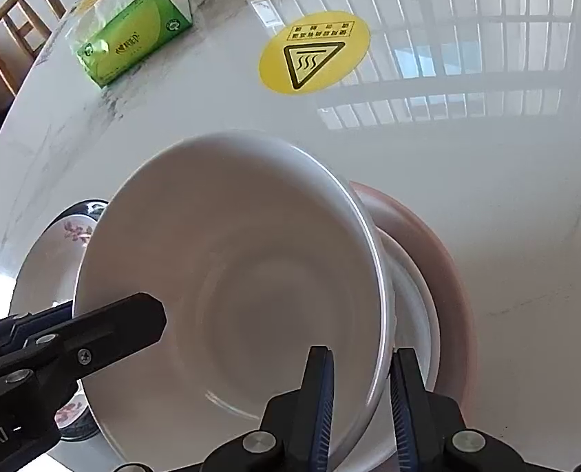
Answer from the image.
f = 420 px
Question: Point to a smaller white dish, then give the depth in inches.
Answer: [419, 315], 5 inches

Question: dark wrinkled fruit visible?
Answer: No

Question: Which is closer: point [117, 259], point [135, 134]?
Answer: Point [117, 259]

